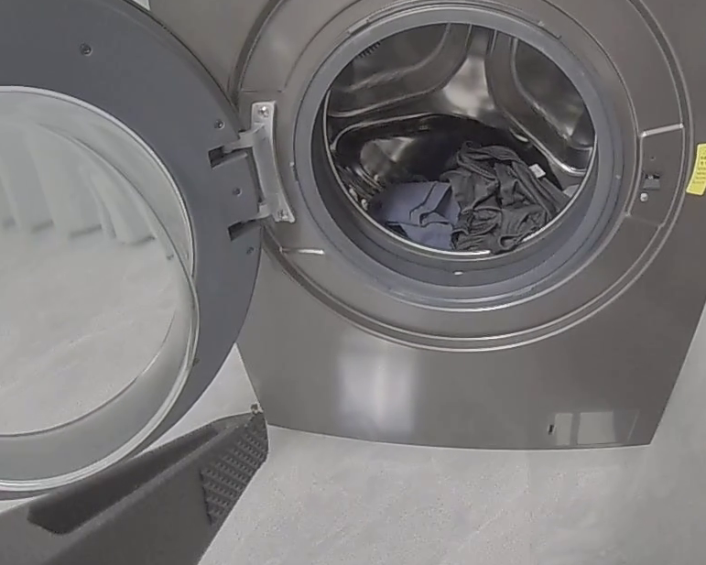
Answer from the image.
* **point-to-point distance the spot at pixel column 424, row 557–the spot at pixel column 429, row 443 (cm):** 16.5
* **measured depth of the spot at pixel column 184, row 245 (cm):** 43.9
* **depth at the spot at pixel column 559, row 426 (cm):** 62.1
